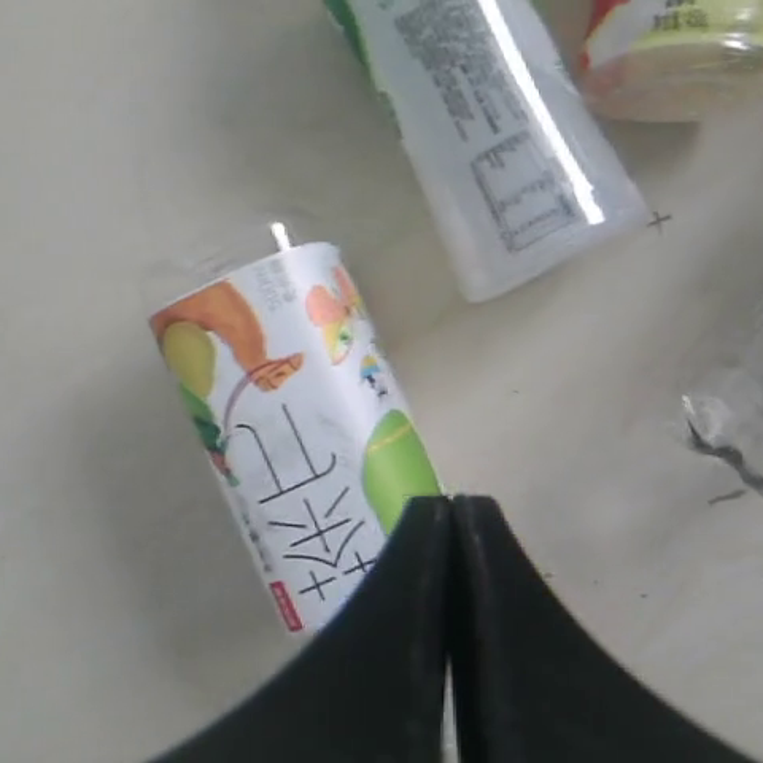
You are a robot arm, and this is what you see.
Give me the in-plane correction for aiming the gripper at the white bottle at (493,134). I need it in centimeters.
1.1 cm to the right / 4.9 cm up
Left or right of the gripper: the squarish fruit-label bottle at (286,437)?
left
i need the depth for the squarish fruit-label bottle at (286,437)
I need it in centimeters.
23.4 cm
After going 30 cm forward, am I still short of the white bottle at (493,134)?
no
